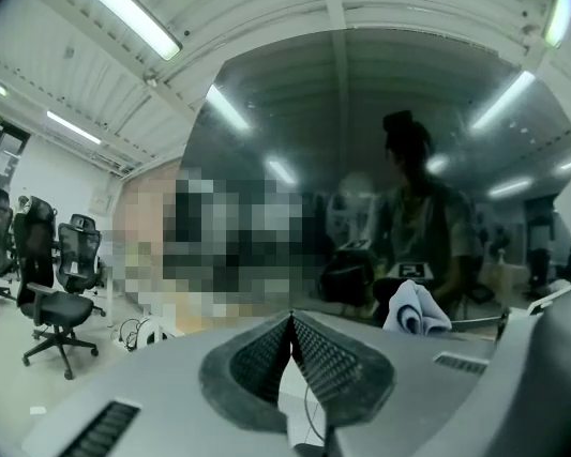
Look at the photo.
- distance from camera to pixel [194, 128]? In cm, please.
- 35 centimetres
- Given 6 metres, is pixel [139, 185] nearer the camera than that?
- yes
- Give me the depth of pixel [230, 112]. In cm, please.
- 32 centimetres
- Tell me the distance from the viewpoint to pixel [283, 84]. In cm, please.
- 27 centimetres
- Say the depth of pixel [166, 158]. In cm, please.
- 243 centimetres
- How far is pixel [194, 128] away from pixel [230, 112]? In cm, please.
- 11 centimetres
